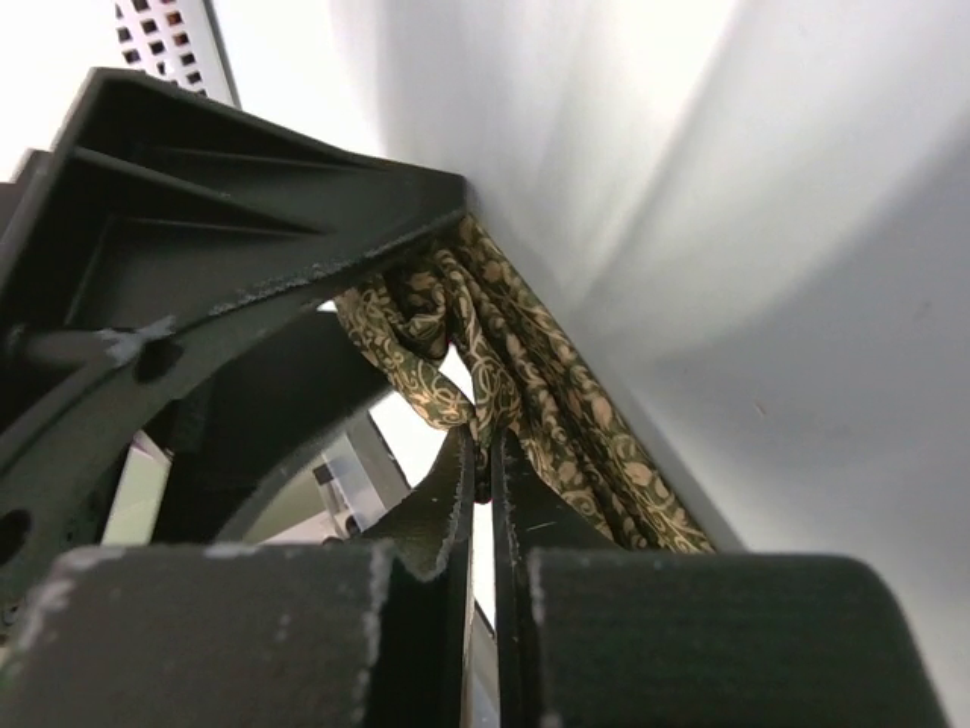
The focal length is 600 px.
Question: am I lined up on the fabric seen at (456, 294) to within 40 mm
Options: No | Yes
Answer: Yes

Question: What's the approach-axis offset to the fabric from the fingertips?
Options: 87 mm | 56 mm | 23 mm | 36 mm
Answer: 23 mm

